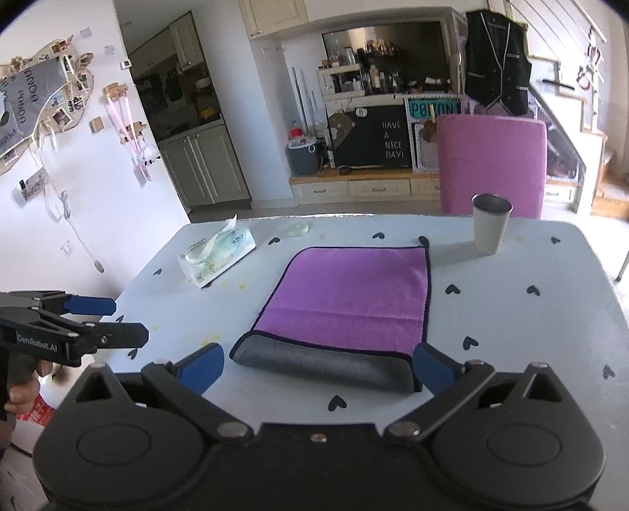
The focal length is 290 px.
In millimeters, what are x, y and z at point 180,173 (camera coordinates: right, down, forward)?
(-1462, -1031, 2682)

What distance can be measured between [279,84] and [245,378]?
2.417 m

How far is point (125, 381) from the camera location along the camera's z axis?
7.5cm

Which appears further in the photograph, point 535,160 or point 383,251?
point 535,160

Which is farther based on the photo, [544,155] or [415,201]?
[415,201]

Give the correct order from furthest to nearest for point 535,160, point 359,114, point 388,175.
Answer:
1. point 388,175
2. point 359,114
3. point 535,160

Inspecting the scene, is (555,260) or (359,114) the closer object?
(555,260)

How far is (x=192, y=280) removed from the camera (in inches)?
25.25

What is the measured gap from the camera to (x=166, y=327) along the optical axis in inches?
22.12

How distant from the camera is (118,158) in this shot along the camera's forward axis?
1.001m

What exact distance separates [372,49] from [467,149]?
96.0cm

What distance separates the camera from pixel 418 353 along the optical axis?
12.0 centimetres

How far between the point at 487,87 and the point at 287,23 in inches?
54.97

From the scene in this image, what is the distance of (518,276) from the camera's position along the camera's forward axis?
0.462m

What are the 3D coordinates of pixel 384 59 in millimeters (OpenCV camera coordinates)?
(456, -1526, 1647)

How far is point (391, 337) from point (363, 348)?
0.048 metres

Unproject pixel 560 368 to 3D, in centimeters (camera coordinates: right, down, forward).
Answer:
(35.5, 14.2, 30.7)

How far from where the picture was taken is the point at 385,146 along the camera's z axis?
6.625 feet

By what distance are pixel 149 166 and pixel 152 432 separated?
1.478 metres

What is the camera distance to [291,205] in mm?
2556

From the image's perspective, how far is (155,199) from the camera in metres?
1.247

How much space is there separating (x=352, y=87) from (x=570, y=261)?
76.77 inches

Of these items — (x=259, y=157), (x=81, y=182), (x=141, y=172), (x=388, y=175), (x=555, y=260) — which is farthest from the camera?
(x=259, y=157)
